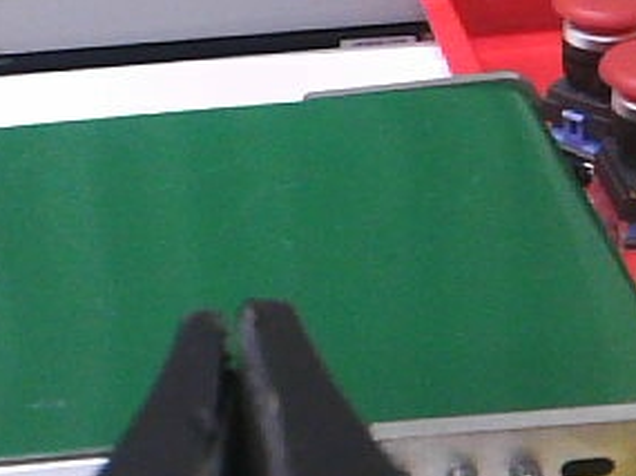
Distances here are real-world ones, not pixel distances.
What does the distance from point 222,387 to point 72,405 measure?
174 mm

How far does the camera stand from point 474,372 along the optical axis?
26.5 cm

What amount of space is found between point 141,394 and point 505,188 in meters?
0.12

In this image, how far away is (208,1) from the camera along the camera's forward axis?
542 millimetres

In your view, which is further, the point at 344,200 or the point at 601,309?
the point at 344,200

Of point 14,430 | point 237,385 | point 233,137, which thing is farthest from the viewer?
point 233,137

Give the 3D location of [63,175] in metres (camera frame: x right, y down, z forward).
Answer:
(-0.080, -0.019, 0.341)

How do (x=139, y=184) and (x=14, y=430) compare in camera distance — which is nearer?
(x=14, y=430)

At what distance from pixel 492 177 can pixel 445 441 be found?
0.338 ft

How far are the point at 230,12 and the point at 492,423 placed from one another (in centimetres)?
34.2

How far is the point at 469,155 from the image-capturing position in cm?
34.0

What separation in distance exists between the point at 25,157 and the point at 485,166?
0.14m

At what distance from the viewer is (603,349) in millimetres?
270

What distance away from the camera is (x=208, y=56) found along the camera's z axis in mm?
554

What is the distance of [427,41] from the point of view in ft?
1.84

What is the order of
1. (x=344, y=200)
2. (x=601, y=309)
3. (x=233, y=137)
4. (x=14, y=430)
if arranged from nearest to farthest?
(x=14, y=430) < (x=601, y=309) < (x=344, y=200) < (x=233, y=137)

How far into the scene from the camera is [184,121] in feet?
1.19

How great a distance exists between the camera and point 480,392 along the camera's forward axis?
0.26 meters

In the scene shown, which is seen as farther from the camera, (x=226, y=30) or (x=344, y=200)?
(x=226, y=30)

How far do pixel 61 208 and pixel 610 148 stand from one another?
191mm

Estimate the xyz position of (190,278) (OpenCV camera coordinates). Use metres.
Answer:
(-0.034, 0.011, 0.299)

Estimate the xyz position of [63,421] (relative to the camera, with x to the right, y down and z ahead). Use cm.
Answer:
(-5.9, 4.2, 25.8)

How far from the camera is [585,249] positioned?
0.30m
